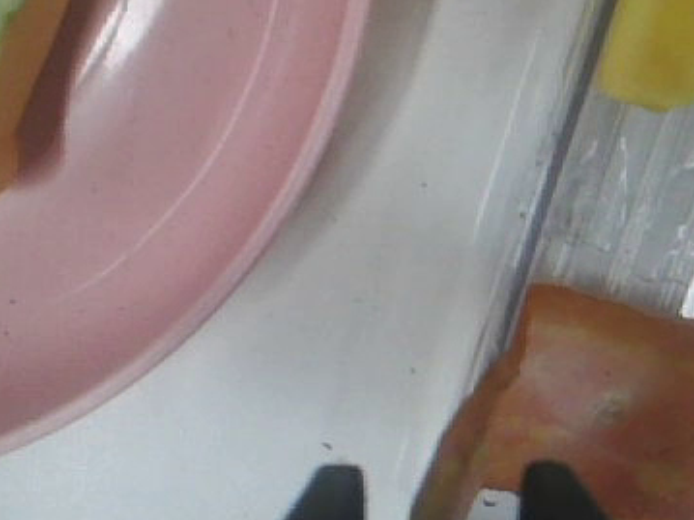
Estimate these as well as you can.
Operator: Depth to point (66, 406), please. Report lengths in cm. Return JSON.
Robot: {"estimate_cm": 16.6}
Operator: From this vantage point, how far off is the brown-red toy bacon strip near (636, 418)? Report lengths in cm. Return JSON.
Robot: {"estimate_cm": 17.9}
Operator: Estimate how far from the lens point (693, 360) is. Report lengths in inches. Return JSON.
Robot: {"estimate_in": 6.9}
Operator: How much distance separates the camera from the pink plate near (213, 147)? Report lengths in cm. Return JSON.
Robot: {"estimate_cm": 17.6}
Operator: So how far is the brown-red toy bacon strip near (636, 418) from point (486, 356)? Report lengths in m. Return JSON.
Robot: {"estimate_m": 0.031}
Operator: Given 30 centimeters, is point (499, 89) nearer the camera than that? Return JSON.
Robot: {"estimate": true}
